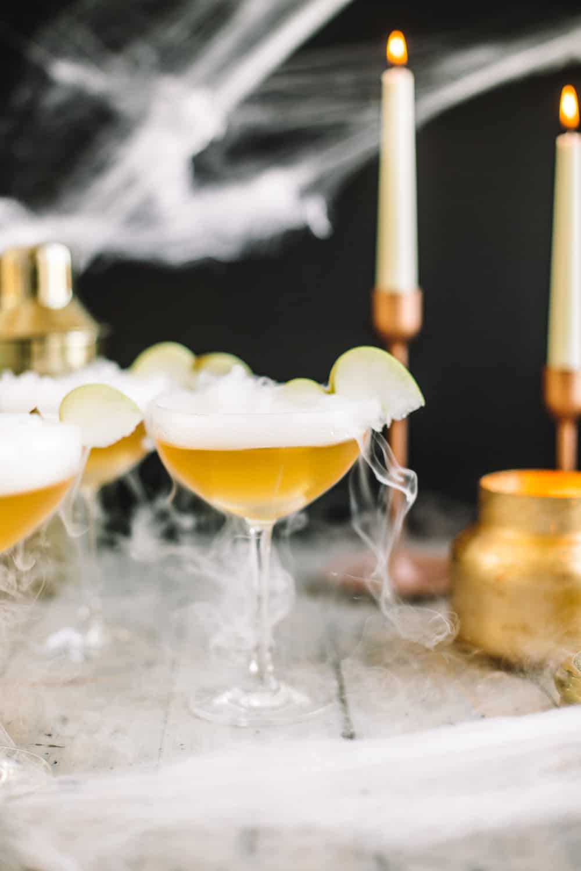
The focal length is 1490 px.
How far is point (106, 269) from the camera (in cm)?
101.1
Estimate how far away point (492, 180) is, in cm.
99.4
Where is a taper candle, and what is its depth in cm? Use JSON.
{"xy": [396, 177], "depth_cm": 82.8}
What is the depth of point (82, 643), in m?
0.823
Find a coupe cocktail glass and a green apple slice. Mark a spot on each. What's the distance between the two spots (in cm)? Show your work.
Coupe cocktail glass: at (261, 498), depth ≈ 71.7 cm
Green apple slice: at (376, 381), depth ≈ 70.1 cm
Offset across the image ≈ 7.8 cm
Depth offset = 71.7 - 70.1 = 1.6 cm
Distance = √(offset across the image² + depth offset²) = √(7.8² + 1.6²) = 8.0 cm
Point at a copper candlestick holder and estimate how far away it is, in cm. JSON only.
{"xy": [397, 341], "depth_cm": 85.4}
